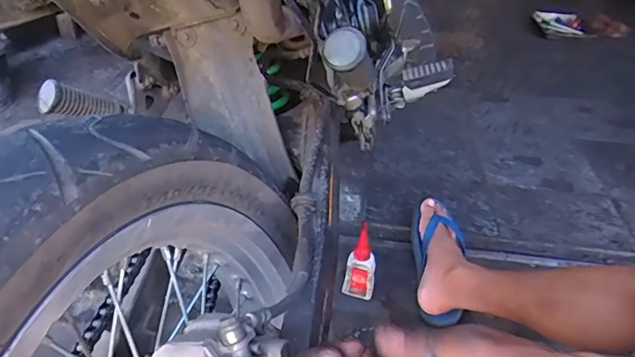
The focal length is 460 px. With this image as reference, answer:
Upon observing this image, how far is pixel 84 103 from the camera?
1.768 feet

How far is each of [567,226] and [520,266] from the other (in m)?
0.16

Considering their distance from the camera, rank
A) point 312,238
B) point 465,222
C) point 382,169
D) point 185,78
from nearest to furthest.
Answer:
point 312,238, point 185,78, point 465,222, point 382,169

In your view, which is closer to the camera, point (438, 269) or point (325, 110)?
point (325, 110)

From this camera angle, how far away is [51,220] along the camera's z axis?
0.24 meters

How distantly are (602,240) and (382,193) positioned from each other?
0.47m

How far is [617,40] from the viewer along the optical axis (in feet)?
6.10

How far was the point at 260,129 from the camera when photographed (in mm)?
564

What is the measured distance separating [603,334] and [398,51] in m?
0.54

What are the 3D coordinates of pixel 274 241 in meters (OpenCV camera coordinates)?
(-0.047, 0.070, 0.514)

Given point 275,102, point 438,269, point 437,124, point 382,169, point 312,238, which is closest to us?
point 312,238

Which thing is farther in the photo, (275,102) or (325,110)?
(275,102)

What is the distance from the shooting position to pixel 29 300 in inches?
9.41

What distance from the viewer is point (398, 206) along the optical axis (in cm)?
104.9

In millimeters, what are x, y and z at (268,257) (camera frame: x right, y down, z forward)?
(-54, 88, 513)

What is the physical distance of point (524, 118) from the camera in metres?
1.35

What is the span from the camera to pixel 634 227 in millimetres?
1008

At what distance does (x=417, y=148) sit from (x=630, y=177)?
20.44 inches

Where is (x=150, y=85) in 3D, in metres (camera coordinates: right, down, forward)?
(-0.210, -0.118, 0.585)

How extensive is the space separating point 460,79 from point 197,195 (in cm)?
131.6

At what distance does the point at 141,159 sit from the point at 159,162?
0.051ft

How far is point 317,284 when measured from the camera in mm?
443

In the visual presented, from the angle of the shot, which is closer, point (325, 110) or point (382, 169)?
point (325, 110)
